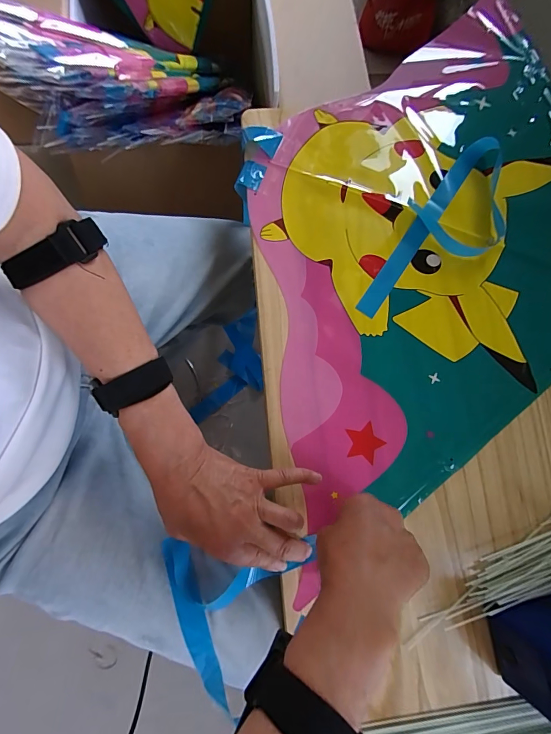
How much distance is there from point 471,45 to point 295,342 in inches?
20.40

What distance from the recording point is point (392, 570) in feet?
0.843

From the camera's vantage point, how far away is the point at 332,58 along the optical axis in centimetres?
82.0

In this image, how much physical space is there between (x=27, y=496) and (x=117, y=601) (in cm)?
12.9

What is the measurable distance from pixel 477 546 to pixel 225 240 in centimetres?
50.4

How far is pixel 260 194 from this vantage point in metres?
0.446

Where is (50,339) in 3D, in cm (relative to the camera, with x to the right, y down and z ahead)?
(-19.0, -2.3, 29.5)

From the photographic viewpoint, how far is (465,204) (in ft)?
1.461

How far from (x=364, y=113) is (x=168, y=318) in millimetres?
402

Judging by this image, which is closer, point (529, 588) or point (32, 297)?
point (32, 297)

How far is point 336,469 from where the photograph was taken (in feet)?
1.249

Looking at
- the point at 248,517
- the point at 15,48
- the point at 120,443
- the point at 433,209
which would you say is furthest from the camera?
the point at 15,48

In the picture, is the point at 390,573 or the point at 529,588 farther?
the point at 529,588

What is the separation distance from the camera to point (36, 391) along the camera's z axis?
0.279m

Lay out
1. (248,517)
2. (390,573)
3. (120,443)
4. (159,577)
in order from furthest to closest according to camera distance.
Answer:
1. (120,443)
2. (159,577)
3. (248,517)
4. (390,573)

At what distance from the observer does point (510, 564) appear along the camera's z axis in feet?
1.194

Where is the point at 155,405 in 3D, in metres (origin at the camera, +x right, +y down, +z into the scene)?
(-0.097, 0.031, 0.283)

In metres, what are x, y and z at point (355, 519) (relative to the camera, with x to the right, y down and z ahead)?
(0.066, 0.125, 0.288)

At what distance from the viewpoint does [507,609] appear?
1.122 feet

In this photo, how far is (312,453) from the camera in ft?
1.258

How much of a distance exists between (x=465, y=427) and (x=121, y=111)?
0.672m

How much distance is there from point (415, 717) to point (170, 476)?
0.339 metres

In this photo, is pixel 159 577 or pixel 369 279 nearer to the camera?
pixel 159 577
